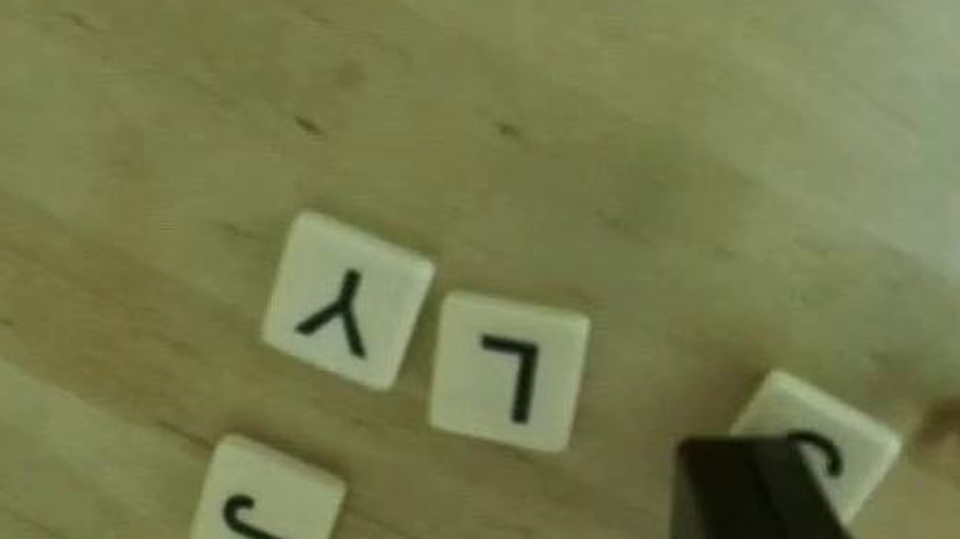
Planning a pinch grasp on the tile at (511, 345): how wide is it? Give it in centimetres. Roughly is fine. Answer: 2
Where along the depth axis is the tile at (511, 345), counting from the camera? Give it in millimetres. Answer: 174
